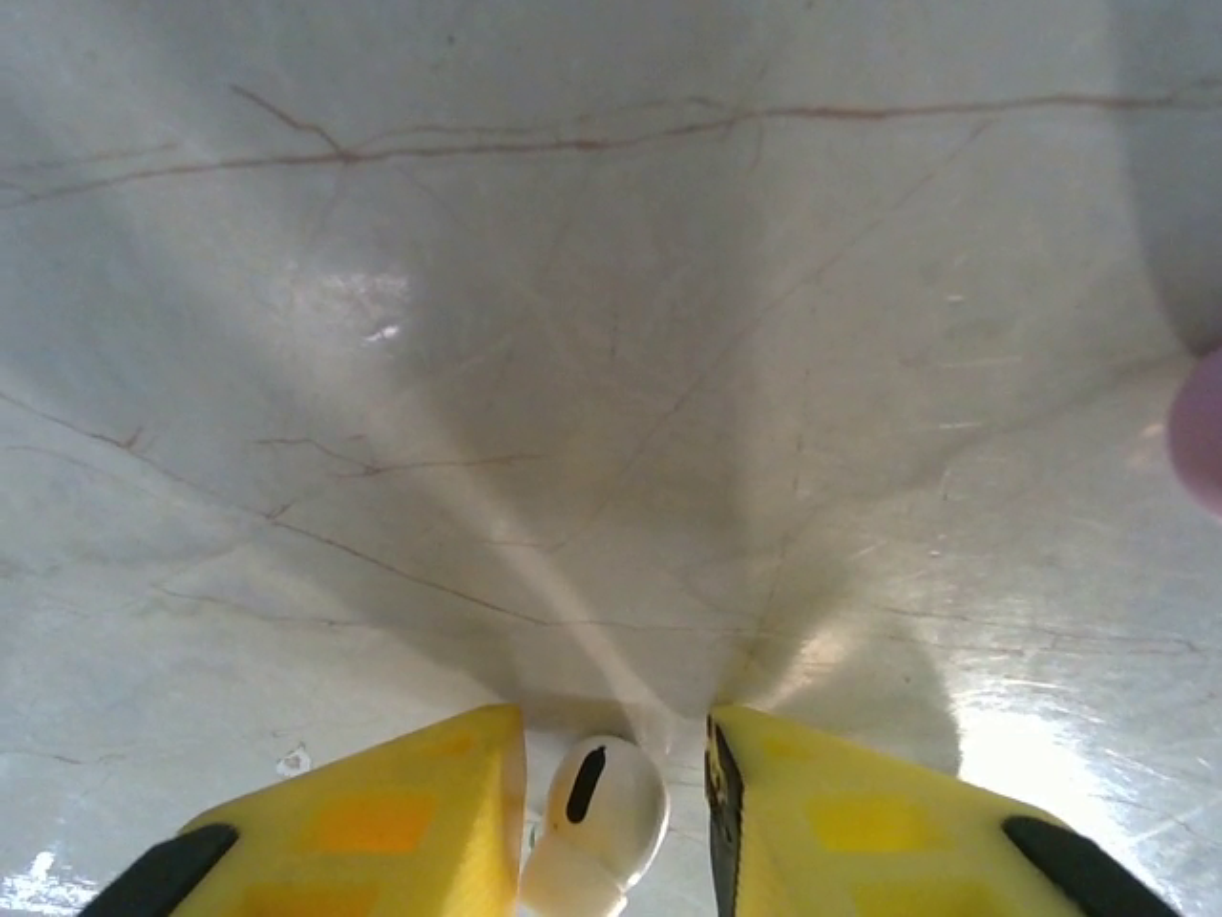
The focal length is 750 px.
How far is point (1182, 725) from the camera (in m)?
0.083
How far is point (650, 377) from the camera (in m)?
0.061
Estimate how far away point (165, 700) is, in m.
0.102
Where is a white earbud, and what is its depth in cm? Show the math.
Pixel: (596, 812)
Edges: (544, 816), (656, 853)
Span in pixels = √((656 - 544)² + (853 - 816)²) = 118 px
Physical span ≈ 1.5 cm
Depth = focal length · physical span / span in pixels = 750 · 1.5 / 118 = 9.5 cm
